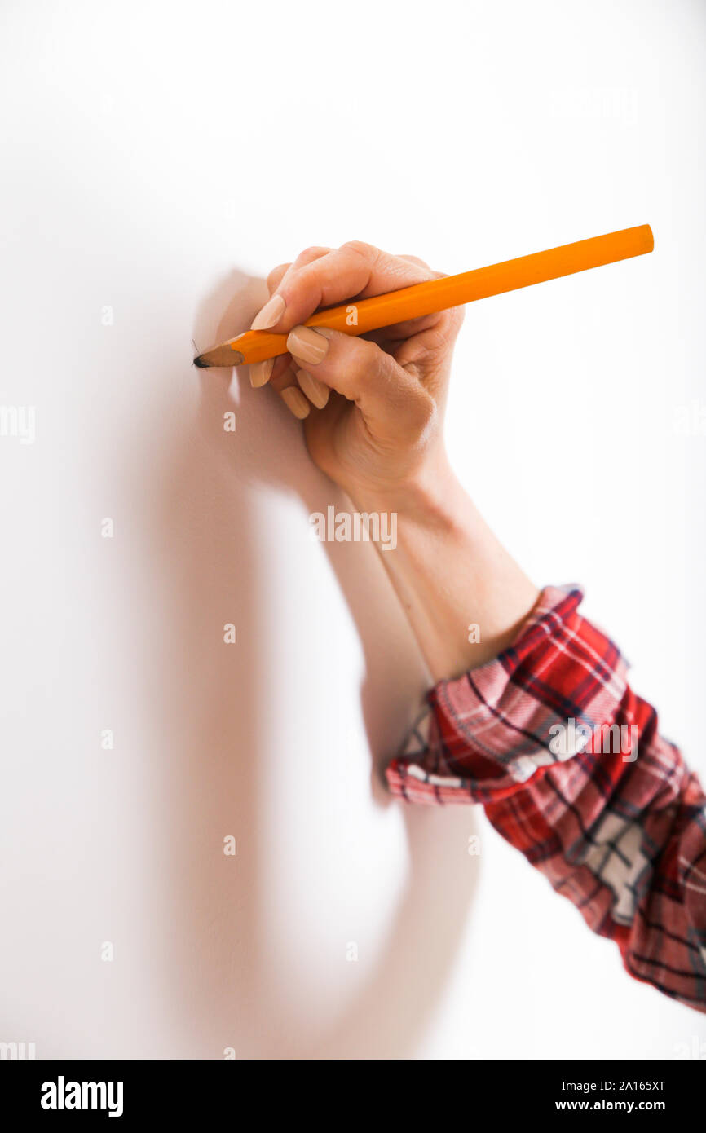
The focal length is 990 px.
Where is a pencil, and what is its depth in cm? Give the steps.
Pixel: (442, 293)
Edge pixels: (194, 360), (653, 238)
Apparent size = √((653 - 194)² + (360 - 238)²) = 475 px
True size ≈ 17.0 cm
Depth = focal length × true size / apparent size = 990 × 17.0 / 475 = 35.4 cm
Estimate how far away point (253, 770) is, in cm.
39.6
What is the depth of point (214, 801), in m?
0.378
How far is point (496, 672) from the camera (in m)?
0.451
